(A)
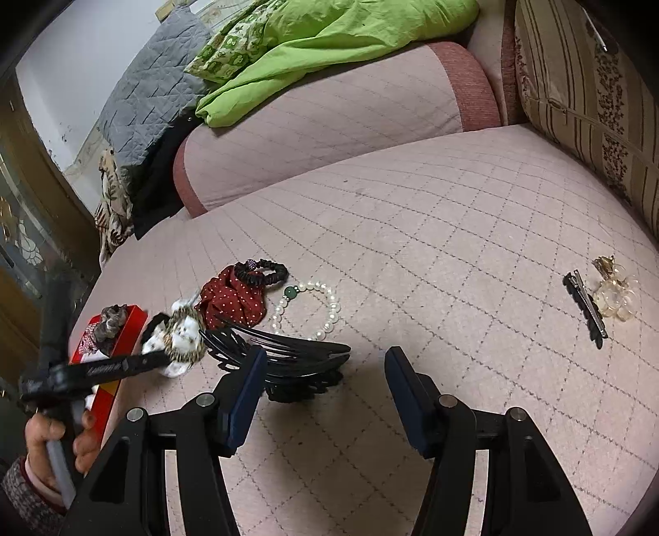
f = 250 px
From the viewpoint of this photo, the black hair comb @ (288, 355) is 172 millimetres away.
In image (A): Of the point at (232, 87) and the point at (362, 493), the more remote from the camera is the point at (232, 87).
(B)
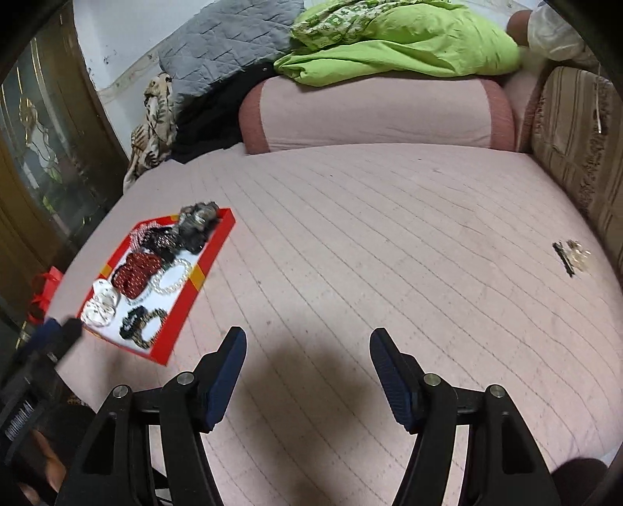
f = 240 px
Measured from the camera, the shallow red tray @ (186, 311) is 271 millimetres away.
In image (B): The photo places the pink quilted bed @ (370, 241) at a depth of 302 millimetres.
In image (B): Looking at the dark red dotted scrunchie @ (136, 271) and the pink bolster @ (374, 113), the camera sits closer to the dark red dotted scrunchie.
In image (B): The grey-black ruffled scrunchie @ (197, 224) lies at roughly 315 millimetres from the camera.
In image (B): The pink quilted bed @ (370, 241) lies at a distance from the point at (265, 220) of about 172 millimetres.
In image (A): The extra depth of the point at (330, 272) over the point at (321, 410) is 83 millimetres.
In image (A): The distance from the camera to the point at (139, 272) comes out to 495 millimetres.
